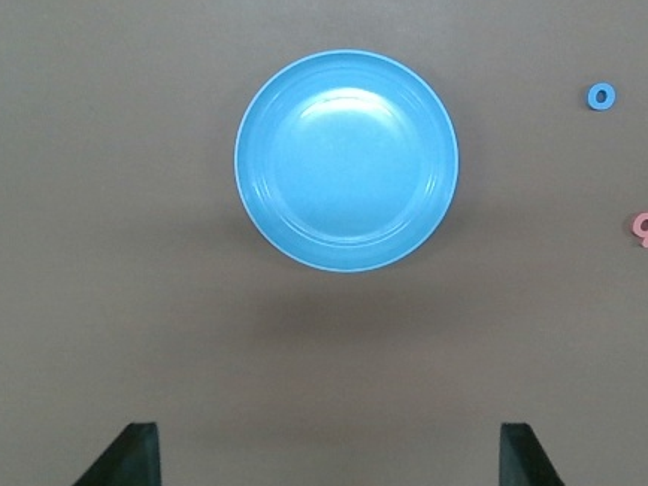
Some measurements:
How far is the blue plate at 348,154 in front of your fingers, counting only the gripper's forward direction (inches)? 14.6
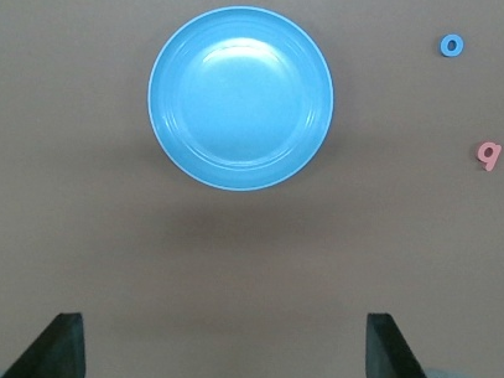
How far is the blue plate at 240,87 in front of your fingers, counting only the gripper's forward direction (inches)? 14.6
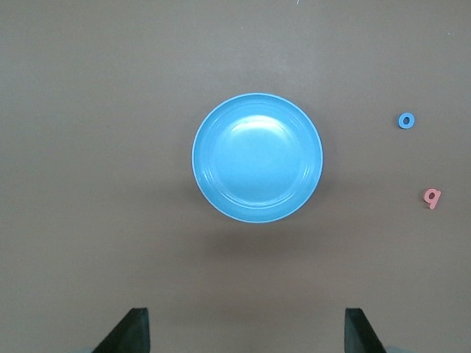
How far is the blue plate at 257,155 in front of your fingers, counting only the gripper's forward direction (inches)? 14.3
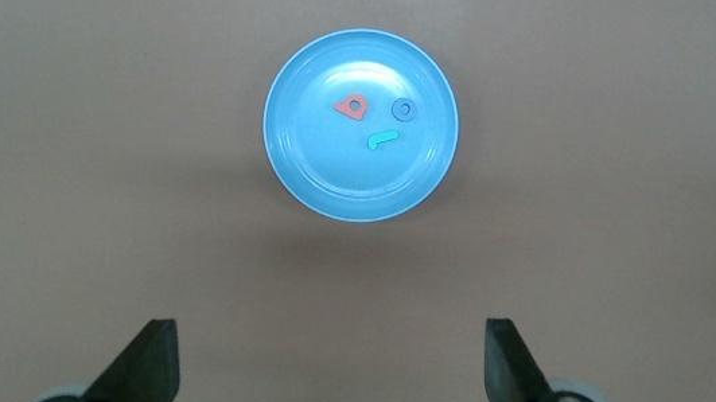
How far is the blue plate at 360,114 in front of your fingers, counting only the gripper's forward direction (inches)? 15.1
